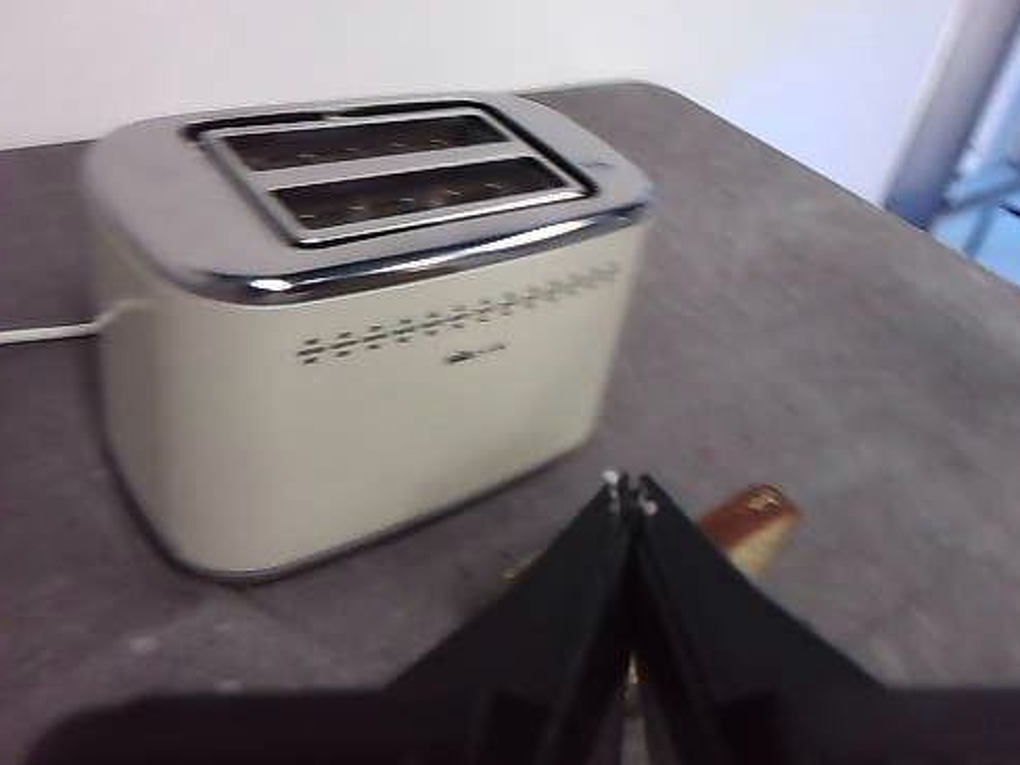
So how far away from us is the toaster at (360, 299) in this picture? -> 0.380 m
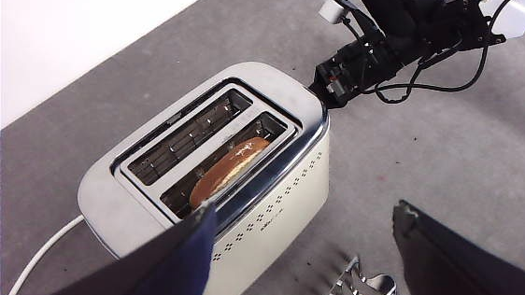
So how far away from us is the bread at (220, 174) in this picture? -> 0.409 m
